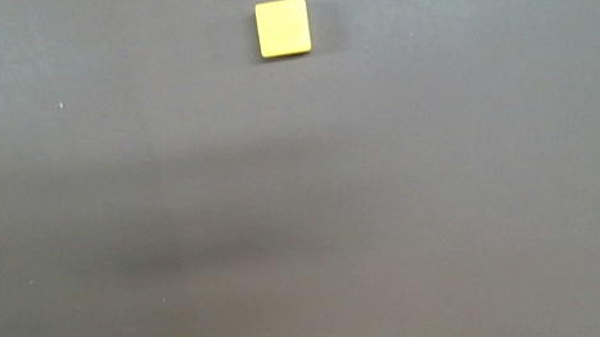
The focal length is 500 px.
Operator: width of the yellow block near 284,31? Measure in centimeters.
Robot: Approximately 4.8 cm.
